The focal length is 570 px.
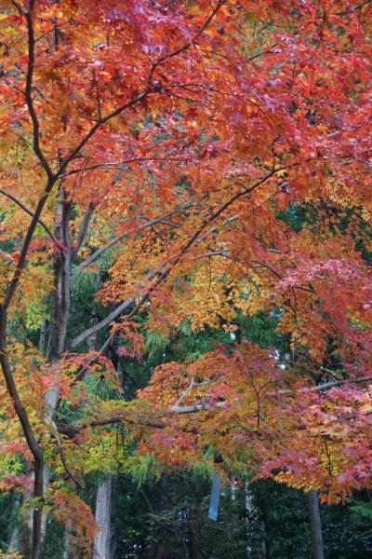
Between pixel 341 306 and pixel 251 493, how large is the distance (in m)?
8.00

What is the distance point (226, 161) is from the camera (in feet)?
13.4

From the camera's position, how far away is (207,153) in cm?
414

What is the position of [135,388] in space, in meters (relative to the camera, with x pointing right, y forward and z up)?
(-1.29, 14.59, -2.77)

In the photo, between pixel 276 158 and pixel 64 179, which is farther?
pixel 64 179

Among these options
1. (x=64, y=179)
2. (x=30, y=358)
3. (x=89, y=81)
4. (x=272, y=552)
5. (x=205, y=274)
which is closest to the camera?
(x=89, y=81)

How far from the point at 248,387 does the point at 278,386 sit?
0.83ft

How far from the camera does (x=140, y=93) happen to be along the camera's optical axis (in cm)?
300

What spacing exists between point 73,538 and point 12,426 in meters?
1.13

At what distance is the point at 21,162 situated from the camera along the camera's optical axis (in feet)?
13.1

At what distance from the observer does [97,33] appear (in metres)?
3.15

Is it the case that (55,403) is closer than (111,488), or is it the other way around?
(55,403)

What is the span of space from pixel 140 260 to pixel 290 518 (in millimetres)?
8288

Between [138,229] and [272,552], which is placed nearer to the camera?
[138,229]

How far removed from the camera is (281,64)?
12.3 ft

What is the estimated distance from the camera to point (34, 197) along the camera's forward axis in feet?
15.1

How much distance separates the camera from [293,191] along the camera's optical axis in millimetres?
4461

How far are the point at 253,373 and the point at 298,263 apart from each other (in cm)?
138

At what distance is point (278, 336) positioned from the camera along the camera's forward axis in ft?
40.3

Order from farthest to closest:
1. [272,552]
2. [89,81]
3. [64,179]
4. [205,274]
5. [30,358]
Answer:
[272,552] → [205,274] → [64,179] → [30,358] → [89,81]

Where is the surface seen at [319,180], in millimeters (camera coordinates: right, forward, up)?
(887, 3820, 658)

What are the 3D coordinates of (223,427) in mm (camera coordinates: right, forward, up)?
(288, 4398, -1128)

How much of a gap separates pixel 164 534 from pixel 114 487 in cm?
147
